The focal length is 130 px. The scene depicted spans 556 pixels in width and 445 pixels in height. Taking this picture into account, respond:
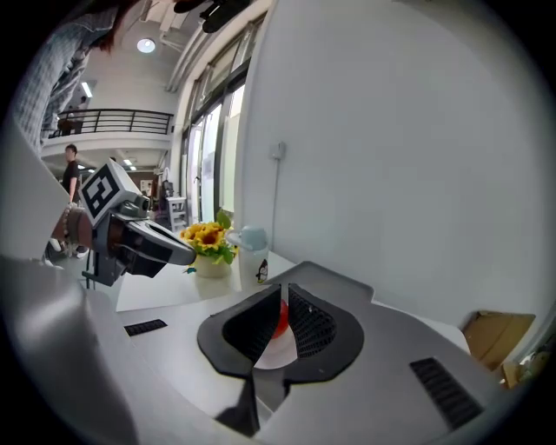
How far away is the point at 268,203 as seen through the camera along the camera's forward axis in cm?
71.4

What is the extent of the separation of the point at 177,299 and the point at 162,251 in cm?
24.1

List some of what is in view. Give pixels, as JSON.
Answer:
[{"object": "apple", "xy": [282, 322]}]

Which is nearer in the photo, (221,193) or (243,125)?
(243,125)

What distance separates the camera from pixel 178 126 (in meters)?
2.610

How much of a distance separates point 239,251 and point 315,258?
373 millimetres

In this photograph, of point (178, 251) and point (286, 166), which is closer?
point (178, 251)

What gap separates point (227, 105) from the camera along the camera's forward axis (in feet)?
4.490

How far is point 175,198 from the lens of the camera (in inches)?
93.97

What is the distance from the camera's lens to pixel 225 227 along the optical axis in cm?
40.7

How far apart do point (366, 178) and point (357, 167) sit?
0.172ft

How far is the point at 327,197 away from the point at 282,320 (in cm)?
45.4

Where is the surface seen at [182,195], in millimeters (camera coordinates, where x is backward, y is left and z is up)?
(-2950, 2620, 653)

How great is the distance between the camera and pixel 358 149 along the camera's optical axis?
1.336 feet

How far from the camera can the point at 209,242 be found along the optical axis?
0.353 metres

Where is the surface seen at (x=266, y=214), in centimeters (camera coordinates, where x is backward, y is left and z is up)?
(-73.7, 9.0, 3.7)

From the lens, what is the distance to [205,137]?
1.858 m

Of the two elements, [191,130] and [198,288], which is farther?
[191,130]
